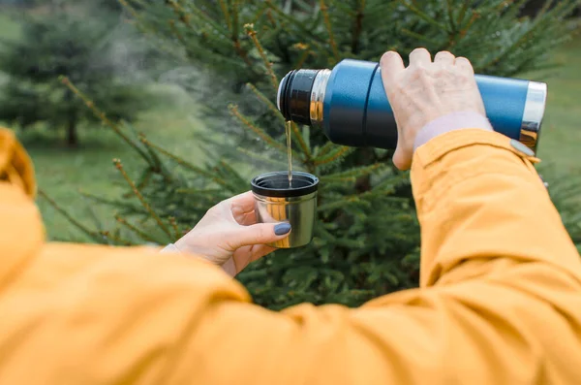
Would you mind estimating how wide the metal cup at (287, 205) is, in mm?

69 mm

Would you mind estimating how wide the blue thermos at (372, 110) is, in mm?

84 mm

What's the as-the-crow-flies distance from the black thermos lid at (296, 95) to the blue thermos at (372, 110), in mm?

84 mm

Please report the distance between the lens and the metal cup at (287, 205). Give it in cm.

95.2 cm

